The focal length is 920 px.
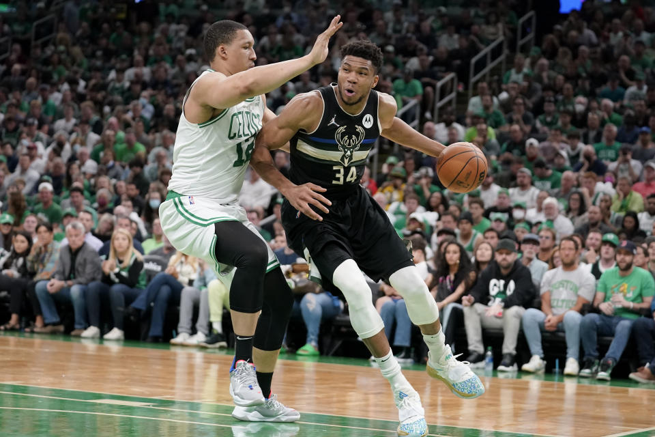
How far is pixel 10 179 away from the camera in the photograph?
52.5 feet

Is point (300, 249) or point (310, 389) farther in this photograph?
point (310, 389)

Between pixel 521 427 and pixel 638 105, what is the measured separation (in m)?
9.65

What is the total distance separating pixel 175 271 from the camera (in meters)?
11.4

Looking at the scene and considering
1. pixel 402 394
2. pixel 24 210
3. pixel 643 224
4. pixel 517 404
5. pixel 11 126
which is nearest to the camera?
pixel 402 394

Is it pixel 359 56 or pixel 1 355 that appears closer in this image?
pixel 359 56

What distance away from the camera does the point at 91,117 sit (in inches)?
703

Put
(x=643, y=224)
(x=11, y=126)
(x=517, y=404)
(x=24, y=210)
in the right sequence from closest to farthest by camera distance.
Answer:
(x=517, y=404) → (x=643, y=224) → (x=24, y=210) → (x=11, y=126)

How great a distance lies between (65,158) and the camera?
1669 cm

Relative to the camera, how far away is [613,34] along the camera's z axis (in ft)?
52.2

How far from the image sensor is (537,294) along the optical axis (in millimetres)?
9844

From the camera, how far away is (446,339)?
9.67m

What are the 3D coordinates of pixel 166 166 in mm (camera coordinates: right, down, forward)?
(-2584, -840, 14734)

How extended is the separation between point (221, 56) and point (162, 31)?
52.9 feet

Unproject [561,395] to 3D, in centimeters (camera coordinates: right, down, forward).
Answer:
(182, 137, 711)

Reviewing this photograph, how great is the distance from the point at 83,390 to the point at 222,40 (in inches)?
103

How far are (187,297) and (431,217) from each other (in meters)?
3.31

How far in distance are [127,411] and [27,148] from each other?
40.2ft

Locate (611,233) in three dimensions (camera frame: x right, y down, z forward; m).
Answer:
(3.21, 0.17, 10.36)

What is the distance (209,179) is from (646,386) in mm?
4992

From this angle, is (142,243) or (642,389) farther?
(142,243)

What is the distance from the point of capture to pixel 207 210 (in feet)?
16.7

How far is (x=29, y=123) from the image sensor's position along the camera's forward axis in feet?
58.0
